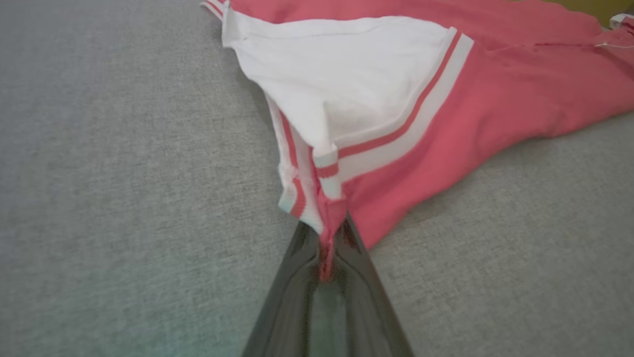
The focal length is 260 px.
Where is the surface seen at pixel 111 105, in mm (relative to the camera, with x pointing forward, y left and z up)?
(124, 96, 34)

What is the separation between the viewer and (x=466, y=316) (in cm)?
8.9

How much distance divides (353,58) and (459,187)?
0.309ft

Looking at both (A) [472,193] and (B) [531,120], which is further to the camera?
(B) [531,120]

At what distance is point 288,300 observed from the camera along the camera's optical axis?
0.207 ft

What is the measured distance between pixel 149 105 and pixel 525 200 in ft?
0.617

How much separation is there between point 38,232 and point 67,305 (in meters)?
0.030

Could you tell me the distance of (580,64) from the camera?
201 mm

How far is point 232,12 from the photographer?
17.4cm

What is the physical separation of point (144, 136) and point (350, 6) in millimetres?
170

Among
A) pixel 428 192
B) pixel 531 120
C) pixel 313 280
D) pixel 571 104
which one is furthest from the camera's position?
pixel 571 104

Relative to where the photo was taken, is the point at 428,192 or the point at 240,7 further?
the point at 240,7

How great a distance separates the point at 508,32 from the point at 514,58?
0.041m

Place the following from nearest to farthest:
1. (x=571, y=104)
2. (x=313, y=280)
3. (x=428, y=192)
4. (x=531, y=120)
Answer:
(x=313, y=280) < (x=428, y=192) < (x=531, y=120) < (x=571, y=104)

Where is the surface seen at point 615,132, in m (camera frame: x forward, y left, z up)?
(0.173, -0.216, 0.034)

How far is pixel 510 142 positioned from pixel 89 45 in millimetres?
244

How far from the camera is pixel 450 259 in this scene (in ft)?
0.329

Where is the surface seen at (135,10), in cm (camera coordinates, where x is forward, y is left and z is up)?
(18.6, 12.7, 11.7)

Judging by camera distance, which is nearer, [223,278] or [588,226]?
[223,278]

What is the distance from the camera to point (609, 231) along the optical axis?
121 millimetres

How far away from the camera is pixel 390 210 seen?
10.5cm

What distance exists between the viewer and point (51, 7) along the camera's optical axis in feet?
0.594

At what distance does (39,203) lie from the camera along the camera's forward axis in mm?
92
